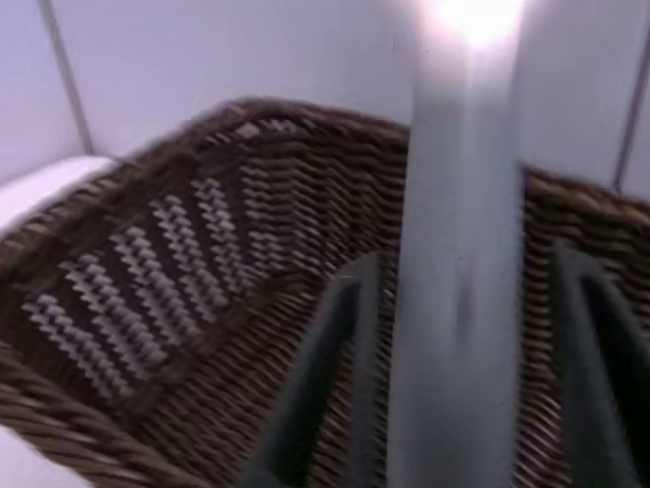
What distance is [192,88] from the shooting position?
51.2cm

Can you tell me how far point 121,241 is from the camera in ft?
1.156

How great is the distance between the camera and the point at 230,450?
0.322m

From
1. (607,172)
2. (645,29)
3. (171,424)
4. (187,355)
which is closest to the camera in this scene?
(645,29)

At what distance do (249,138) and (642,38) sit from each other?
22.1cm

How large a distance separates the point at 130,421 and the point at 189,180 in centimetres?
13.2

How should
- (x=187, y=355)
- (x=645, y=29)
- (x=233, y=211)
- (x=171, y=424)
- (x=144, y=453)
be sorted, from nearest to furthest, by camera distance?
(x=144, y=453) → (x=645, y=29) → (x=171, y=424) → (x=187, y=355) → (x=233, y=211)

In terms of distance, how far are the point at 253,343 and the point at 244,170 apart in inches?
4.02

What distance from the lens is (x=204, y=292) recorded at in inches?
15.55

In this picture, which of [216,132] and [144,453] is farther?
[216,132]

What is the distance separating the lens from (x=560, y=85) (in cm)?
30.5

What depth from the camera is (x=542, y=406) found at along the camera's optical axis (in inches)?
13.11

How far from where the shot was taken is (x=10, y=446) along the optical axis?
0.336 meters

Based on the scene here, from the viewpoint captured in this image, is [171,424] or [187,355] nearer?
[171,424]

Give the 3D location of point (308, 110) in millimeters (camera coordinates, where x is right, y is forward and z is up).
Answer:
(-8, 407, 75)

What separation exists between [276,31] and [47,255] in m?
0.198

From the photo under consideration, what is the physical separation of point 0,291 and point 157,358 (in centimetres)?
9.1

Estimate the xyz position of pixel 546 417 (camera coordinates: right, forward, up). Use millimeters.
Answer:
(110, 328, -86)

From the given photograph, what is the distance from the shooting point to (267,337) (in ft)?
1.268

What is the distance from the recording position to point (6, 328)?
29.8 centimetres

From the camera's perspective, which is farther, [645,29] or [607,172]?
[607,172]

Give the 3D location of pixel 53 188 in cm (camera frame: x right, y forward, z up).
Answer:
(-21.6, 58.8, 4.3)

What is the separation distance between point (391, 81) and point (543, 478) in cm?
22.4
